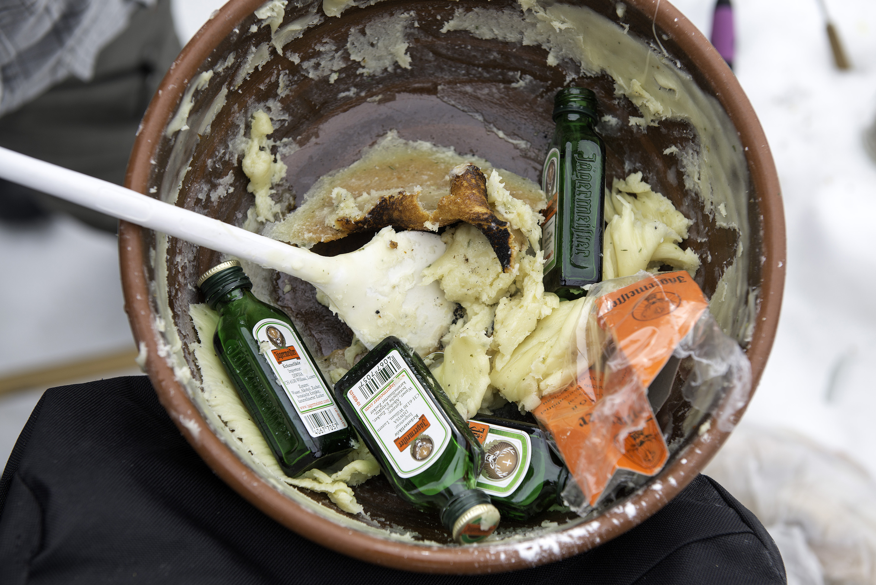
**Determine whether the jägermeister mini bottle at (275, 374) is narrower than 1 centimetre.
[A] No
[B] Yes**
A

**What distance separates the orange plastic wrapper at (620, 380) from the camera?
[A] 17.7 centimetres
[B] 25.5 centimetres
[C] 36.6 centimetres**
B

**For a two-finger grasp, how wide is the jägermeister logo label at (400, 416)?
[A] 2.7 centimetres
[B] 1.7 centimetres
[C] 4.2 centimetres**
A

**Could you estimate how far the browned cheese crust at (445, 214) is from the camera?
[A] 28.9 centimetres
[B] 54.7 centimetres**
A

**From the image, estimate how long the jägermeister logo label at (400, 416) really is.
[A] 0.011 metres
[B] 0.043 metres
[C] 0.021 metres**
B

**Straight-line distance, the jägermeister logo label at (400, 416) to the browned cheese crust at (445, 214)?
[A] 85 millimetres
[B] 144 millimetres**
A

